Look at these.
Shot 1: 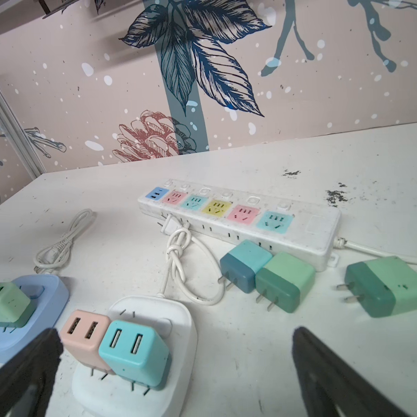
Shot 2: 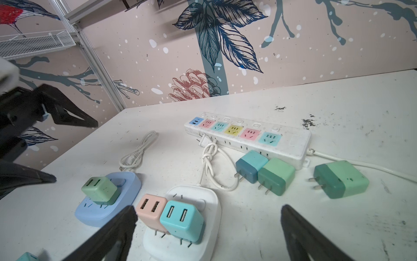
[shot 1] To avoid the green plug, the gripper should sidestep right.
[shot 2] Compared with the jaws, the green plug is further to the left in the image.
